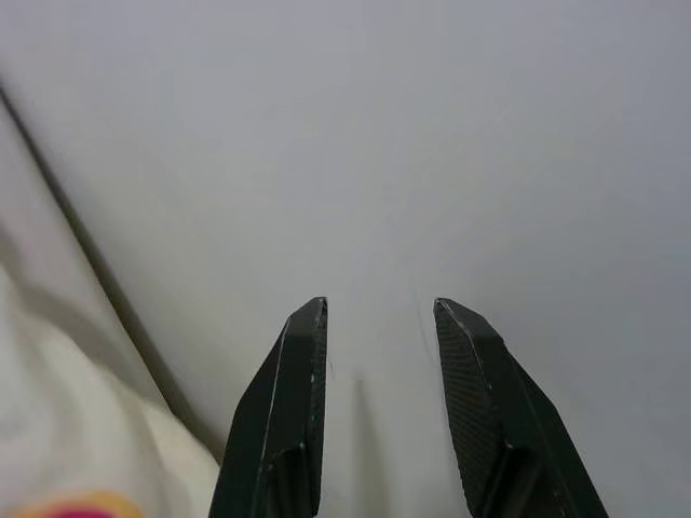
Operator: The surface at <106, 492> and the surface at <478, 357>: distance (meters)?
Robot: The surface at <106, 492> and the surface at <478, 357> sit about 0.146m from each other.
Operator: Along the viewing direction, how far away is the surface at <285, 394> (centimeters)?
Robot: Seen from the camera, the surface at <285, 394> lies at a depth of 7.5cm.
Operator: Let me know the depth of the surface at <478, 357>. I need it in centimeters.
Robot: The surface at <478, 357> appears at a camera distance of 8.1cm.
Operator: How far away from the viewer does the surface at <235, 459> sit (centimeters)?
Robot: The camera is separated from the surface at <235, 459> by 6.6cm.
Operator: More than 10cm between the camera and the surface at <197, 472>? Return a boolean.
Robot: True
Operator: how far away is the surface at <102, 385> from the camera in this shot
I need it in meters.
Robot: The distance between the lens and the surface at <102, 385> is 0.196m.
